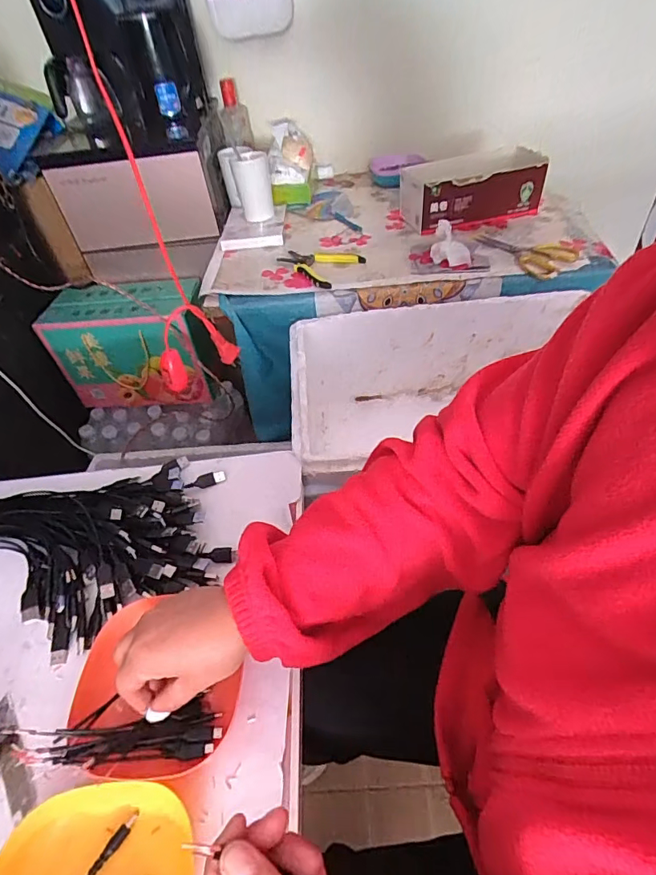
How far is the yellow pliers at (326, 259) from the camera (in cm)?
87.1
